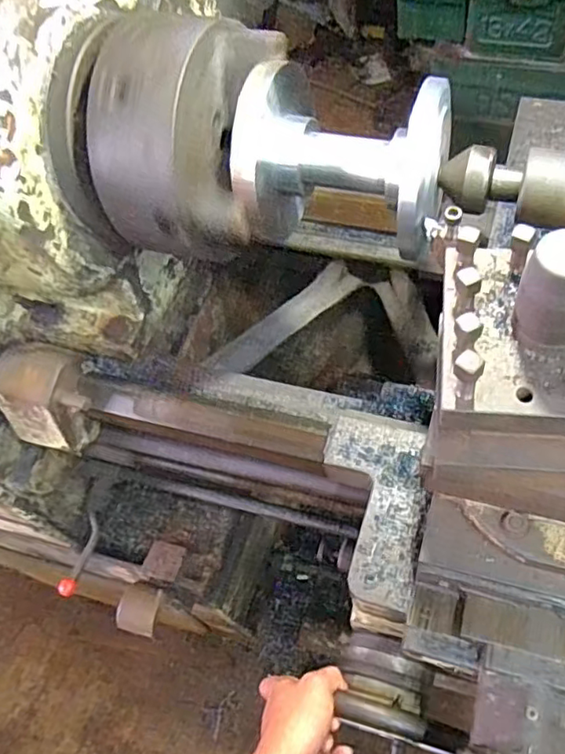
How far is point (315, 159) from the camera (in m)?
0.50
